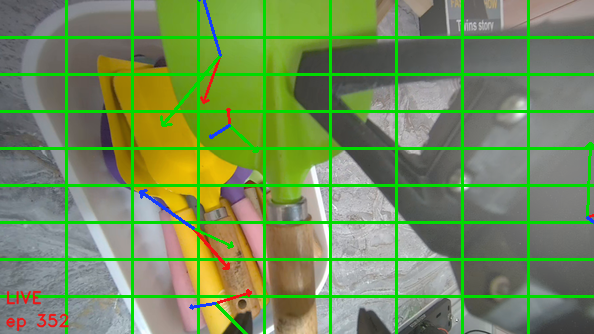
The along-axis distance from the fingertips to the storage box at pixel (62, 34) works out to 8 cm.
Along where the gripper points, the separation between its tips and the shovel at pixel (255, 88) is 2 cm.
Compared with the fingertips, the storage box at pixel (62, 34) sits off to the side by 13 cm left.
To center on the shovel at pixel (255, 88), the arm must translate left.
